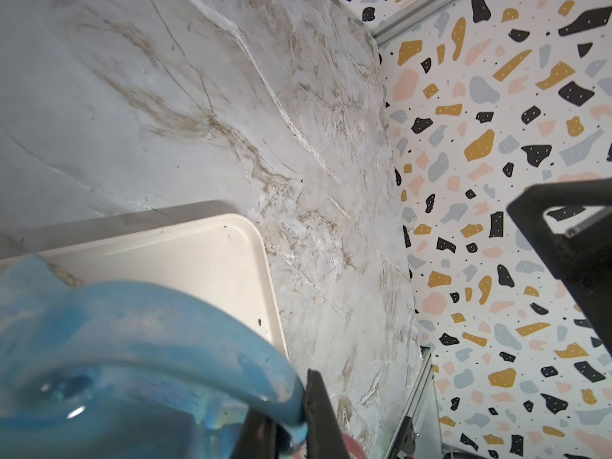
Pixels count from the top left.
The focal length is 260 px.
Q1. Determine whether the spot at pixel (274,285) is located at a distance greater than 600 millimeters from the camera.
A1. No.

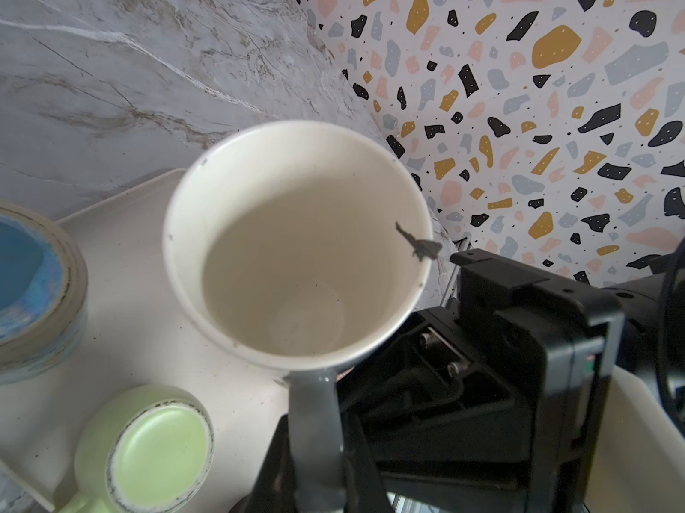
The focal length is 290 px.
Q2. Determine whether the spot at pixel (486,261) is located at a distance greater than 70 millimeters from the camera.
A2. Yes.

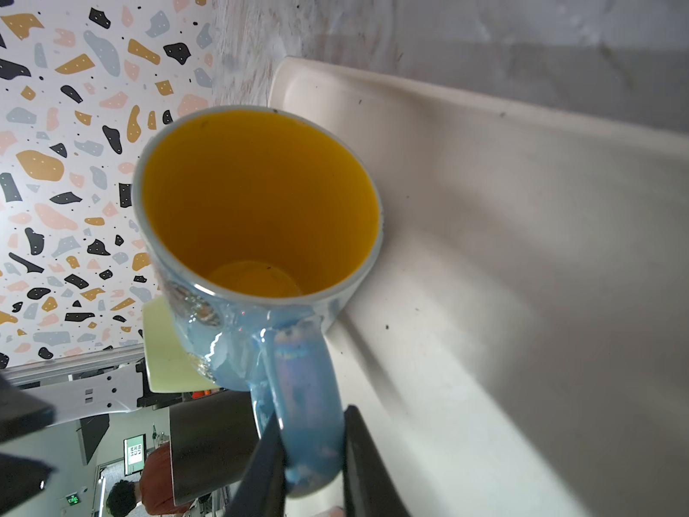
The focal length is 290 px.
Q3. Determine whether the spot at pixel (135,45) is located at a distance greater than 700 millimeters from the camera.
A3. No.

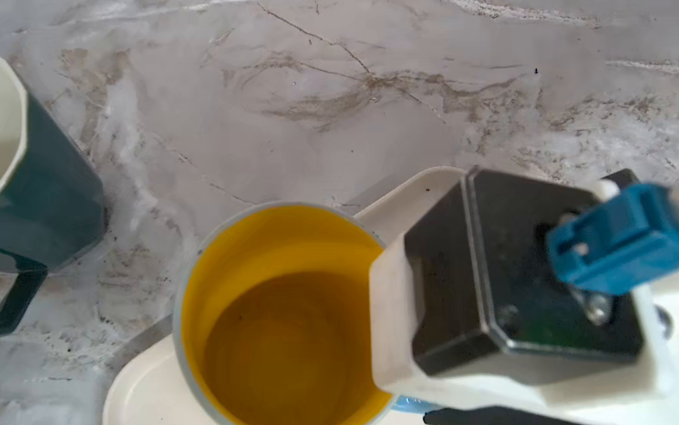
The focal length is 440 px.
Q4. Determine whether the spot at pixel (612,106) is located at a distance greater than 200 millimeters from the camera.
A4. Yes.

